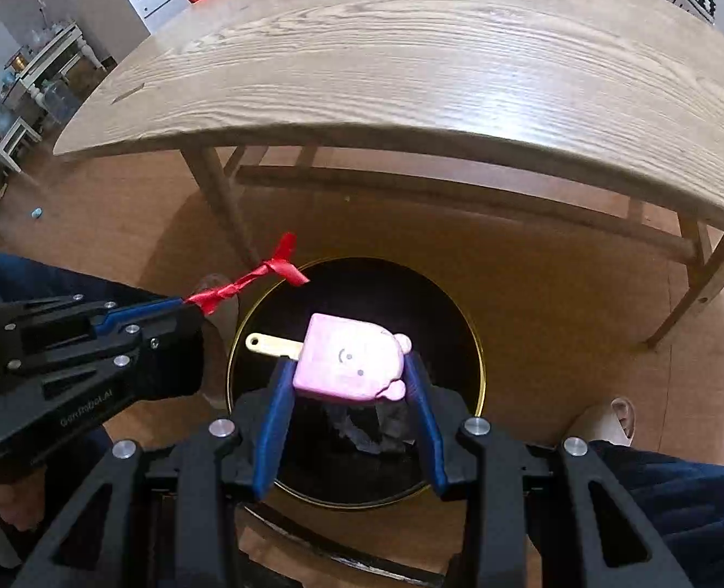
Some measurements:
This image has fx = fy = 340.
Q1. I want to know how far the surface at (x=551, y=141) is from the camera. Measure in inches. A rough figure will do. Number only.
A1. 5

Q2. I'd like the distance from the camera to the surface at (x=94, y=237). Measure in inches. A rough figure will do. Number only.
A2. 34

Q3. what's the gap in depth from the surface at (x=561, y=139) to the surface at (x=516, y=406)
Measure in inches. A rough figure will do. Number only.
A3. 14

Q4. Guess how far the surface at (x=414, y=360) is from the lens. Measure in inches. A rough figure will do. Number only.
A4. 5

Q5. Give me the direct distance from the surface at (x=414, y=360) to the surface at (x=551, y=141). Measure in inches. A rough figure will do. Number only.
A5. 4

